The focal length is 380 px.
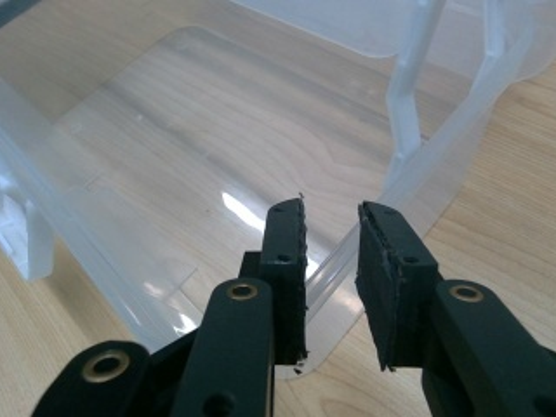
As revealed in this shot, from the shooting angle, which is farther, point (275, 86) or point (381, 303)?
point (275, 86)

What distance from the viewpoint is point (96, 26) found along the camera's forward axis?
16.19 inches

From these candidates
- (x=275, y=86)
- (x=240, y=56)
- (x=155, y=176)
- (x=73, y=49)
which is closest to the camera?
(x=155, y=176)

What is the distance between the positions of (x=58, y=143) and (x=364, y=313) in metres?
0.282

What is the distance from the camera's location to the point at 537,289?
0.180m

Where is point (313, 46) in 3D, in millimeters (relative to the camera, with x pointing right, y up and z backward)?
(30, 136, -315)

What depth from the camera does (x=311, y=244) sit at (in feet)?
0.726

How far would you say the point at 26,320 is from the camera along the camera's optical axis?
0.784 feet

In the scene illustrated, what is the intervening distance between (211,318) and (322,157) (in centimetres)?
20.0

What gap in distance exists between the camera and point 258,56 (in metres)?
0.324

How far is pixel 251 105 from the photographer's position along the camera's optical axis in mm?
295

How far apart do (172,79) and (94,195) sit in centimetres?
12.3

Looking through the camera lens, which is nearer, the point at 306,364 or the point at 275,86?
the point at 306,364

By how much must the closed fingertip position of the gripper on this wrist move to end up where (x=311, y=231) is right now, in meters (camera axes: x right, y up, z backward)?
(0.006, -0.008, -0.114)

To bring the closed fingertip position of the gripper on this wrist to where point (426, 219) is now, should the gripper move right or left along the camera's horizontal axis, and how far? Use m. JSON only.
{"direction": "right", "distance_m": 0.067}

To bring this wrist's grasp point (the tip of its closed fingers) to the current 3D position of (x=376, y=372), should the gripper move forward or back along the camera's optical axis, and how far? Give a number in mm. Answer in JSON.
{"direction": "forward", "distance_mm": 67}

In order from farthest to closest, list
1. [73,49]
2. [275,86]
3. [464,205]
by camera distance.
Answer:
1. [73,49]
2. [275,86]
3. [464,205]

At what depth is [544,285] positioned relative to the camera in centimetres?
18.0

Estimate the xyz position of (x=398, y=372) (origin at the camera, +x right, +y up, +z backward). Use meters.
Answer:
(0.058, -0.078, -0.177)

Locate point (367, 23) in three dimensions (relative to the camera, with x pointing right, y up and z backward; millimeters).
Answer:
(74, 153, -306)

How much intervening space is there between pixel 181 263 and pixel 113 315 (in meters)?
0.048

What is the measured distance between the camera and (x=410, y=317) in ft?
0.243

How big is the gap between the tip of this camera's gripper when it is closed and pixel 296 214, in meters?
0.019

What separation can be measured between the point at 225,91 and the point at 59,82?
0.581 ft

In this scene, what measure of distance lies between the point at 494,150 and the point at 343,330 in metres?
0.144

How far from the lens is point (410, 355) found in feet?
0.252

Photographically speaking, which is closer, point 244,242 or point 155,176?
point 244,242
